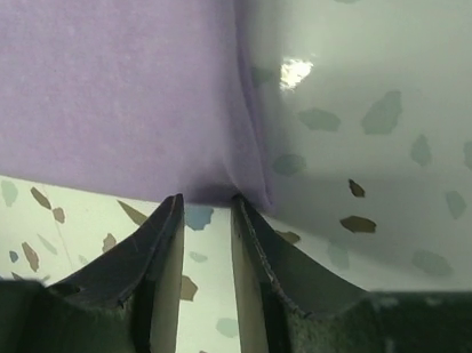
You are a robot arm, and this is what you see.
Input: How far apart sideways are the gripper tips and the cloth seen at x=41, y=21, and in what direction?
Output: Left 5.8 cm
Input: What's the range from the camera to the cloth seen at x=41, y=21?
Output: 15.8 cm
